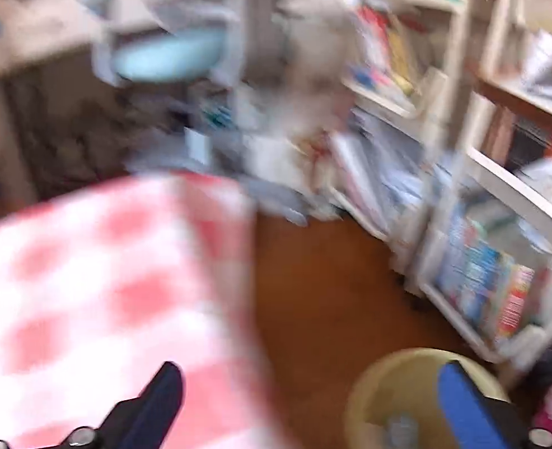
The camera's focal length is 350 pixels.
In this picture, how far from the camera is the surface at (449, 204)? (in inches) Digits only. 24.5
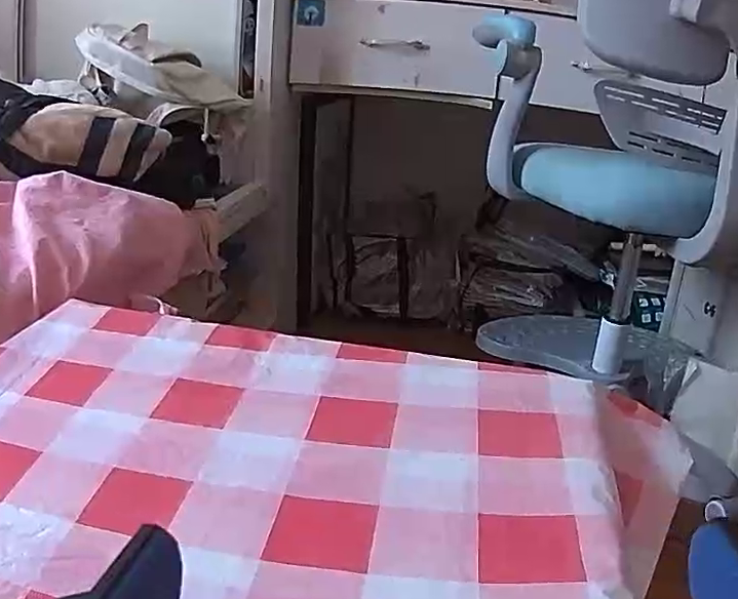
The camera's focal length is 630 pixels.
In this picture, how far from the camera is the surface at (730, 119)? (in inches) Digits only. 23.9
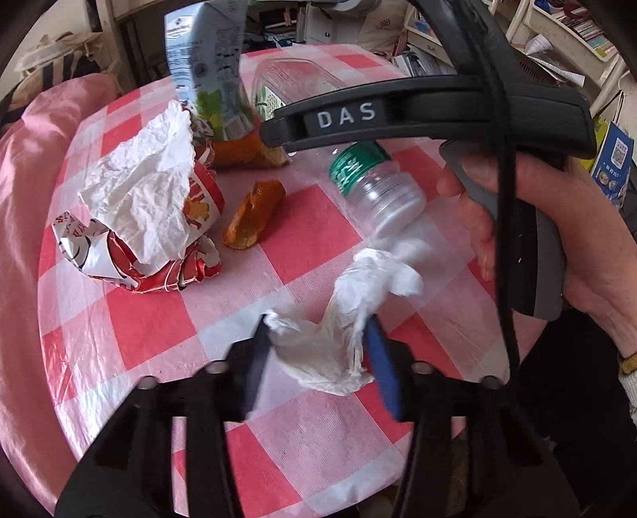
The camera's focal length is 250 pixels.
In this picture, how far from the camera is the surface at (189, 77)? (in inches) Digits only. 4.6
